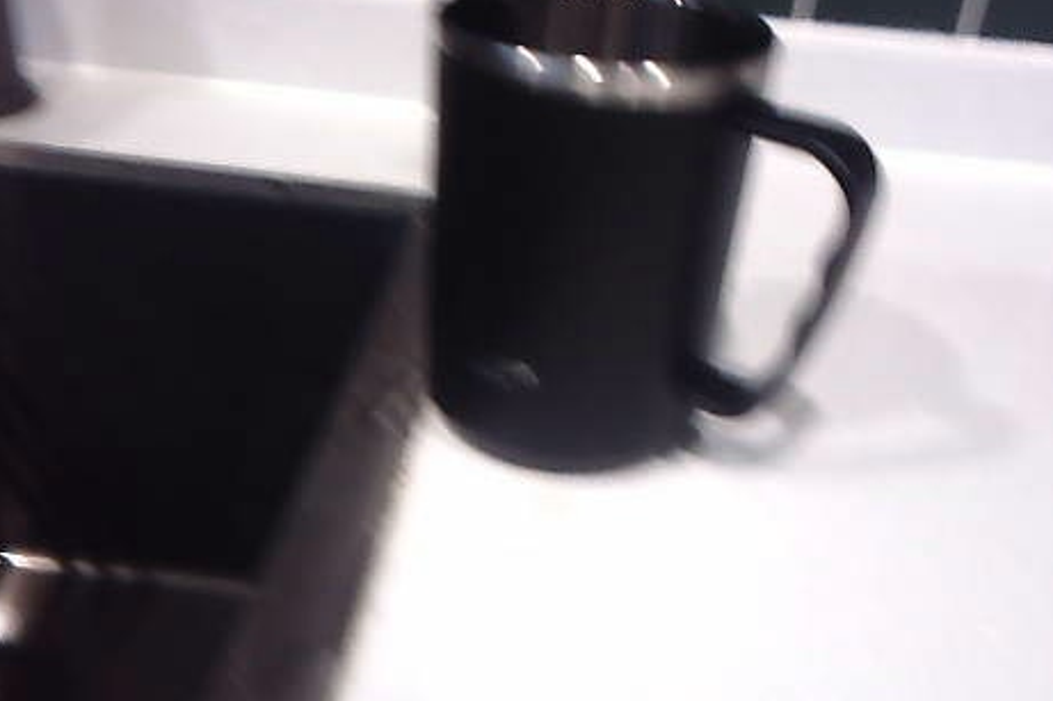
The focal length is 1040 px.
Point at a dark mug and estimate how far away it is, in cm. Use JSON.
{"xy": [606, 108], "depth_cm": 22.4}
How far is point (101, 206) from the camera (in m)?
0.42
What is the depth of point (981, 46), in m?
0.49
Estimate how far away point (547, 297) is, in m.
0.25
